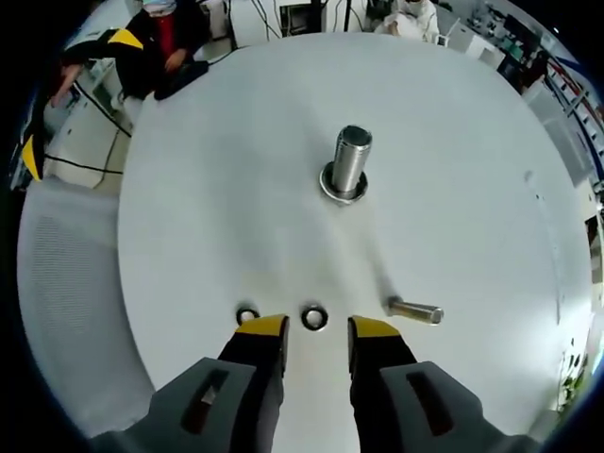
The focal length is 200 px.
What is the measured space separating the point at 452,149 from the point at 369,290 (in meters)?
0.188

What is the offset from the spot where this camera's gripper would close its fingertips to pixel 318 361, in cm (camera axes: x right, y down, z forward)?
(0.3, 3.6, 0.0)

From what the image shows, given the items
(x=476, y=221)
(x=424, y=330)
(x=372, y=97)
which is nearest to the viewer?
(x=424, y=330)

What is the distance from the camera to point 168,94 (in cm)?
21.6

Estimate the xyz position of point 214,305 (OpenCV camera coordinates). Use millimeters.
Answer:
(-75, 59, 138)

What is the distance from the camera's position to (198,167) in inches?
6.83

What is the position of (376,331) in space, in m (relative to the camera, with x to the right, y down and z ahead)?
(0.032, 0.048, 0.083)

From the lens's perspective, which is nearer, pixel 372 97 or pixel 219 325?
pixel 219 325

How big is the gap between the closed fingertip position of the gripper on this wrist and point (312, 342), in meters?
0.020

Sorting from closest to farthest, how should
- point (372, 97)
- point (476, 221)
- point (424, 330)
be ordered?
point (424, 330)
point (476, 221)
point (372, 97)

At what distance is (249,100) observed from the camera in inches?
7.81

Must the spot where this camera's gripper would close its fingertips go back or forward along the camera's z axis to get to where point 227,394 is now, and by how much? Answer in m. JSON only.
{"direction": "back", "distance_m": 0.084}

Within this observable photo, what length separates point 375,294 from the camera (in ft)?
0.454

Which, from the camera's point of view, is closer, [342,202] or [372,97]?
[342,202]

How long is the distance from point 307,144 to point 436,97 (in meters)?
0.227

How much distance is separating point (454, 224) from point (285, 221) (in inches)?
6.06

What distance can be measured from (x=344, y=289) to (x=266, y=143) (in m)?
0.147

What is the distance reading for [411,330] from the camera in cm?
12.9

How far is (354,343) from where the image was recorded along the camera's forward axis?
0.079m

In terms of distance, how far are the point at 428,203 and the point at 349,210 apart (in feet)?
0.251

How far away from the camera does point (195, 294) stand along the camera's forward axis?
140 millimetres

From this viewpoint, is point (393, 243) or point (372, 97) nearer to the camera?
point (393, 243)

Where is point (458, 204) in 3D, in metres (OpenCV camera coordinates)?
(0.147, -0.026, 0.157)

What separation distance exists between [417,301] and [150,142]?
0.357 m

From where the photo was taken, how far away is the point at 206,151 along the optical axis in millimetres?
179

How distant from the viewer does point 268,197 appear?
0.161m

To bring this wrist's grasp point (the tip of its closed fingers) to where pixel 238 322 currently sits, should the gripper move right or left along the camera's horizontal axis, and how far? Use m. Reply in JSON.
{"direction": "left", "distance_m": 0.058}
